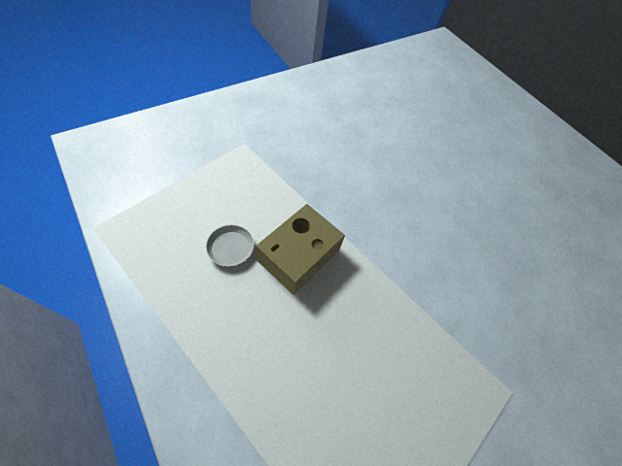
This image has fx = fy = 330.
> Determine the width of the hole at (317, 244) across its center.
1.6 cm
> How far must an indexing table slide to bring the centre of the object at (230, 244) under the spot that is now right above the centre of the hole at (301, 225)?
9.4 cm
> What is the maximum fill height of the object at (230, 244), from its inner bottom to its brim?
0.9 cm
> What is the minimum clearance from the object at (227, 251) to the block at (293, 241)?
0.9 cm
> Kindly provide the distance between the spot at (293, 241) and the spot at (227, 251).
9.7 cm
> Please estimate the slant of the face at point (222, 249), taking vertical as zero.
90°
